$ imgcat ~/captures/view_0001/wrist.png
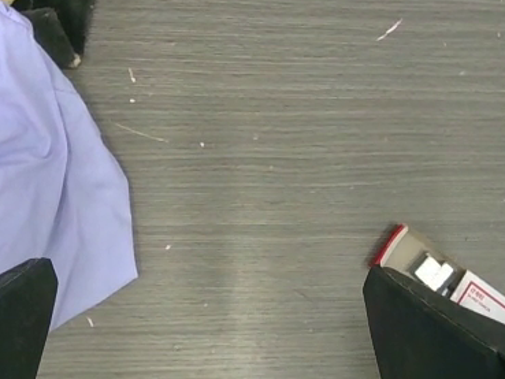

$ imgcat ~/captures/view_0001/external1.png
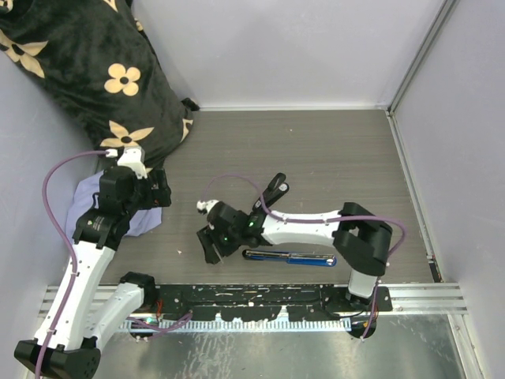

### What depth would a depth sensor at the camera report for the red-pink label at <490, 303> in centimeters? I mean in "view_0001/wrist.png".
37.2 cm

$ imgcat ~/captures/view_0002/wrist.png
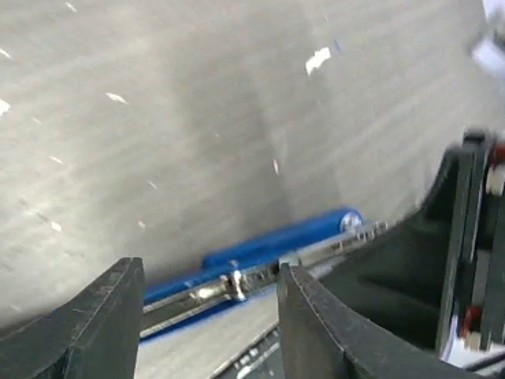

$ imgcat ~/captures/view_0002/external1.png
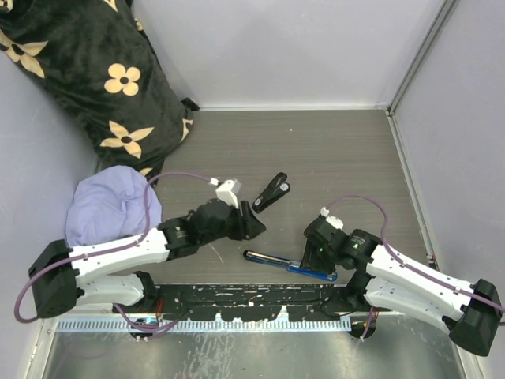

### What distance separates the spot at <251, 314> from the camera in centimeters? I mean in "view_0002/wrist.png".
34.9 cm

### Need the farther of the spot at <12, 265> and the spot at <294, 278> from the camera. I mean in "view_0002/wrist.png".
the spot at <12, 265>

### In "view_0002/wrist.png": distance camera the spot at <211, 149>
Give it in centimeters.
33.2 cm

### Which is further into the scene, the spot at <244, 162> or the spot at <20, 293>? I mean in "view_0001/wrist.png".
the spot at <244, 162>

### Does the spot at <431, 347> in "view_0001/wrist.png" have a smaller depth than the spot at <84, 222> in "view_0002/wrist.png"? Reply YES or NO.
YES

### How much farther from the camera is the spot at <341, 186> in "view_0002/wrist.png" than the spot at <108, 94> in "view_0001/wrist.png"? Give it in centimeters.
5.5 cm

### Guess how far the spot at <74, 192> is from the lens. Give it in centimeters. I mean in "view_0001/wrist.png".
33.3 cm

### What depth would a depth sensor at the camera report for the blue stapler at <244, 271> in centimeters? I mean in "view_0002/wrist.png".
31.2 cm

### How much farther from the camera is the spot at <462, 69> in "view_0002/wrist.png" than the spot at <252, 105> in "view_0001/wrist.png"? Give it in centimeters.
17.3 cm

